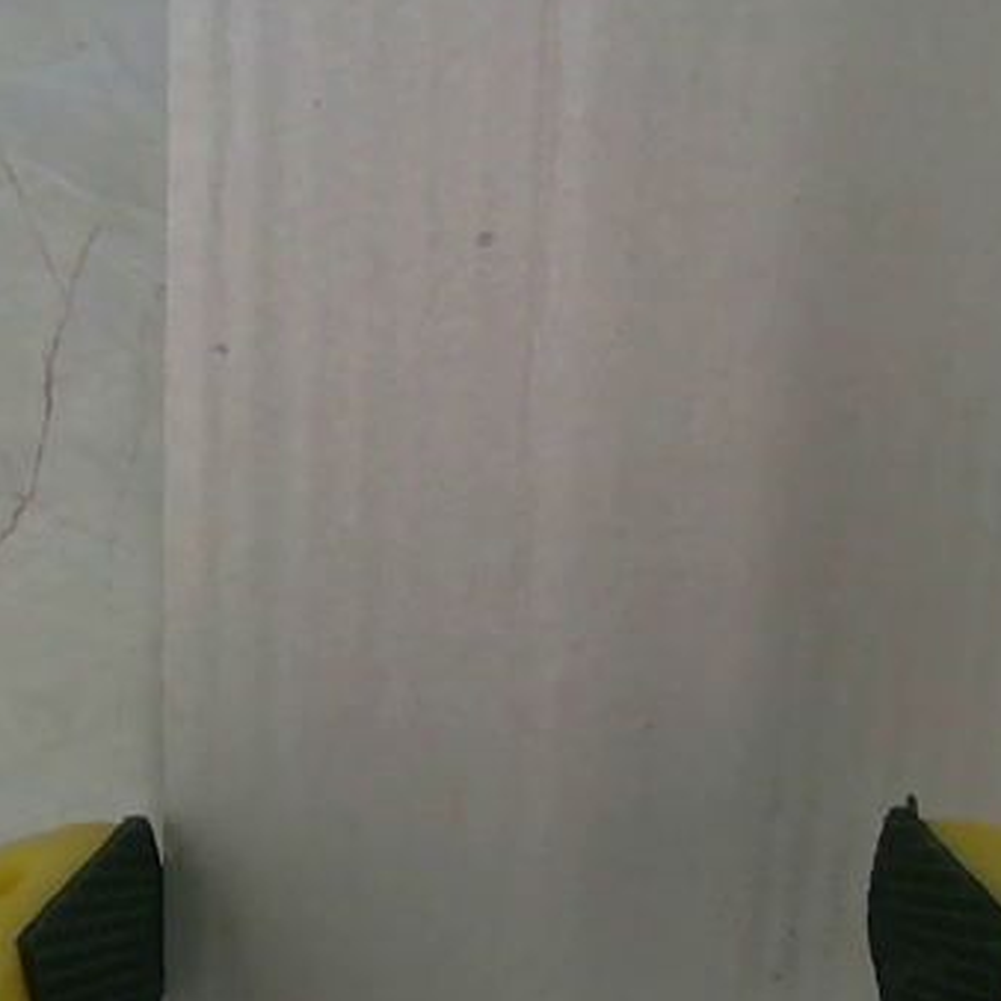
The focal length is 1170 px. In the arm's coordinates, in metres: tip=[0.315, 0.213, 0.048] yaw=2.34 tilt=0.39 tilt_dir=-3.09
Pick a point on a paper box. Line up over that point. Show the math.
Paper box: at (546, 478)
Spot straight below the gripper: (448, 748)
Error right in the picture ~ 0.012 m
Error up in the picture ~ 0.028 m
Picture right, in the arm's axes = (cos(yaw), sin(yaw)) = (cos(2.34), sin(2.34)) = (-0.696, 0.718)
Picture up, in the arm's axes = (-sin(yaw), cos(yaw)) = (-0.718, -0.696)
Move = error right * picture right + error up * picture up = 0.012 * (-0.696, 0.718) + 0.028 * (-0.718, -0.696) = (-0.028, -0.011) m
New position = tip + move = (0.315, 0.213) + (-0.028, -0.011) = (0.287, 0.202) m
Distance to move = sqrt((-0.028)**2 + (-0.011)**2) = 0.030 m
Lined up before the move (within 0.02 m)? 0.030 >= 0.02, so no
